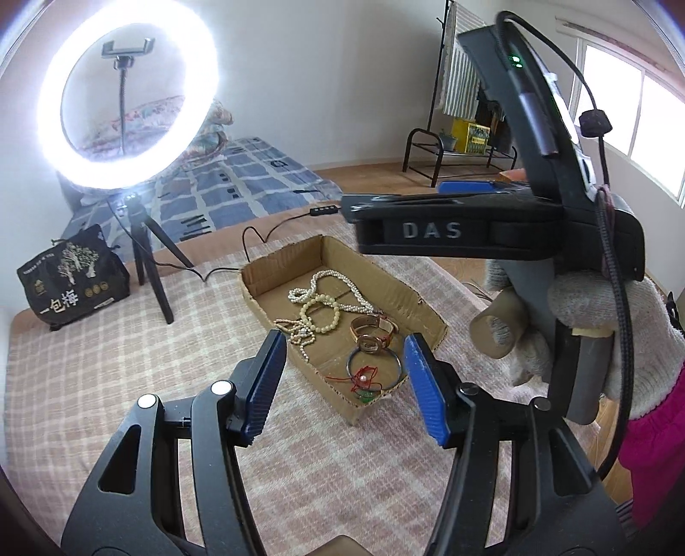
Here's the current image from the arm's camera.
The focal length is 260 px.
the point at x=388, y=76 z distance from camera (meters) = 1.58
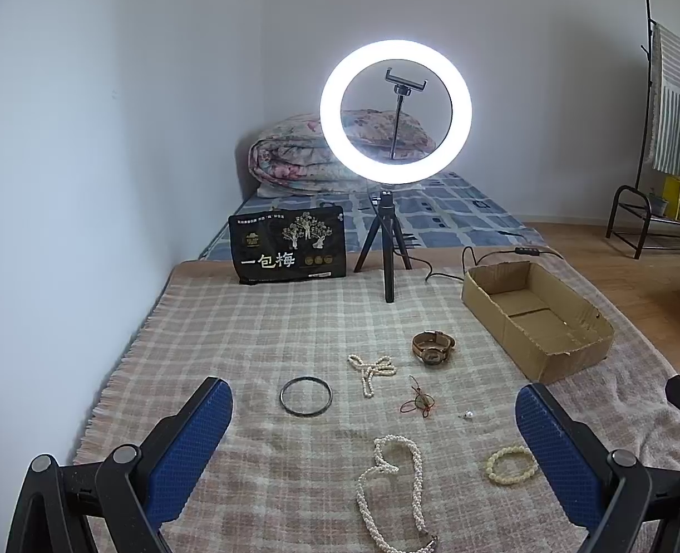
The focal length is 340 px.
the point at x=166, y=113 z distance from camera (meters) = 0.67
